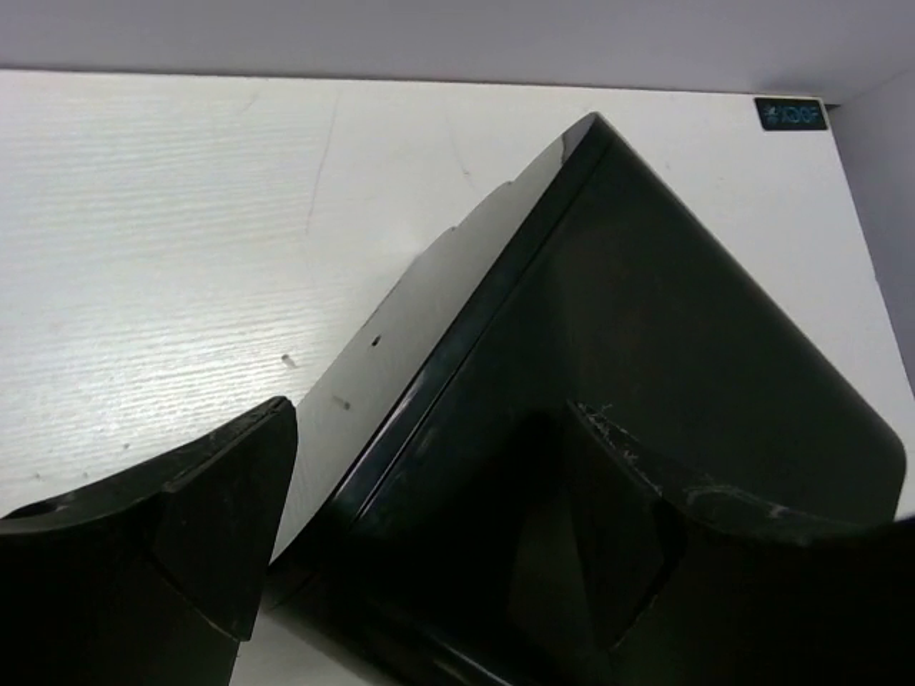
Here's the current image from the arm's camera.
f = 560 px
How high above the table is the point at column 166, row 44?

2.2 centimeters

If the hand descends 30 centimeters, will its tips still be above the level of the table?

No

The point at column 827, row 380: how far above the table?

18.6 centimeters

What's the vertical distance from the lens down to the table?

31.3 centimeters

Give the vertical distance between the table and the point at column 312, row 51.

2.3 centimeters

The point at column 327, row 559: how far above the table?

18.4 centimeters

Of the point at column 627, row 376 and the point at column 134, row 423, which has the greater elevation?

The point at column 627, row 376

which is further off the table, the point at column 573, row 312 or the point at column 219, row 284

The point at column 573, row 312

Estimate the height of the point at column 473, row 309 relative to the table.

18.5 centimeters

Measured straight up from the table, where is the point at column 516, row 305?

18.7 centimeters

